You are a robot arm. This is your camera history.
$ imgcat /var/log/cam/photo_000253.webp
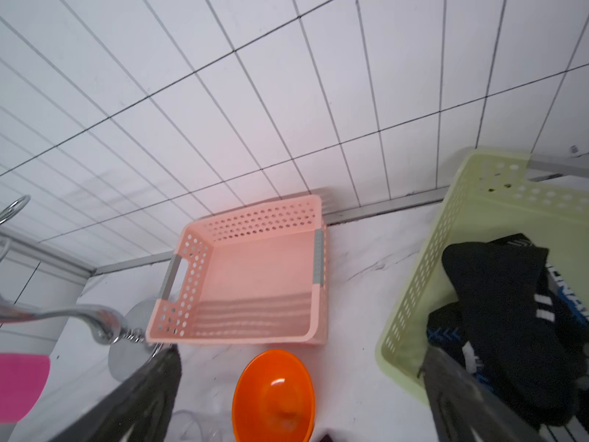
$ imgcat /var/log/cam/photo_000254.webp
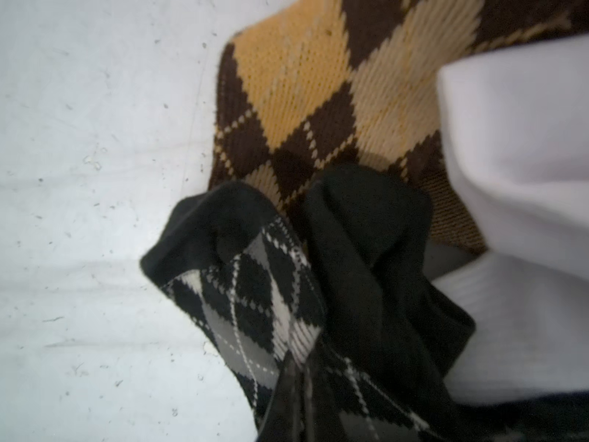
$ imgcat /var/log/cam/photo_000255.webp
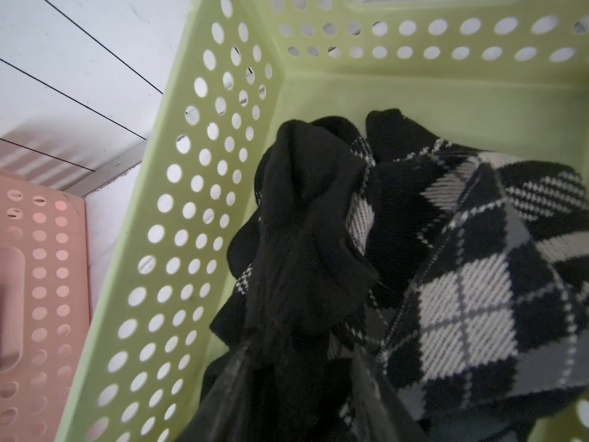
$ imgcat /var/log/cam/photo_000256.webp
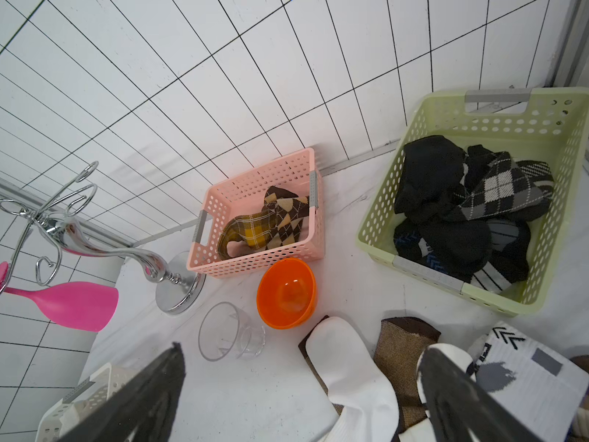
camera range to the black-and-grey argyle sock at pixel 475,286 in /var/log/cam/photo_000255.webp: 0.084 m
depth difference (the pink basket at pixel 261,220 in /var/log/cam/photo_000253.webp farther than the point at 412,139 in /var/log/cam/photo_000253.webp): 0.119 m
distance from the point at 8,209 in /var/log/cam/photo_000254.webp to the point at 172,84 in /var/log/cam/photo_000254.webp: 0.105 m
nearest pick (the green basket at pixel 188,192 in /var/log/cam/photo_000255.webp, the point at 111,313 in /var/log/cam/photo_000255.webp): the point at 111,313 in /var/log/cam/photo_000255.webp
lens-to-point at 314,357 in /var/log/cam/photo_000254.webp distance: 0.081 m
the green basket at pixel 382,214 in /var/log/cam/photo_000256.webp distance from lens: 0.406 m
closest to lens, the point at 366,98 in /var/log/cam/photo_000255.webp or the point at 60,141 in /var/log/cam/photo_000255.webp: the point at 366,98 in /var/log/cam/photo_000255.webp
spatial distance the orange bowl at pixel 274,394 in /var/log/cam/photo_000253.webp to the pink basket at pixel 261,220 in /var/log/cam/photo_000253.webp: 0.263 m
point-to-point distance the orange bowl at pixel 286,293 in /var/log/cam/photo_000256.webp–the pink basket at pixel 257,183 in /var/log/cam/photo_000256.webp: 0.269 m
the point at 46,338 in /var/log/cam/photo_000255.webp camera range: 0.191 m
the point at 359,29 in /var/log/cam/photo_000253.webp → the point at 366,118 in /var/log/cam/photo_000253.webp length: 0.100 m
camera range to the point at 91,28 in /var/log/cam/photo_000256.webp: 0.385 m
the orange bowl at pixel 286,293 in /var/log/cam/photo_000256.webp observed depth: 0.449 m
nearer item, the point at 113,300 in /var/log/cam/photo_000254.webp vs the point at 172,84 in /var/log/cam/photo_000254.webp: the point at 172,84 in /var/log/cam/photo_000254.webp
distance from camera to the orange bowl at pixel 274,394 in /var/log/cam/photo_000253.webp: 0.339 m
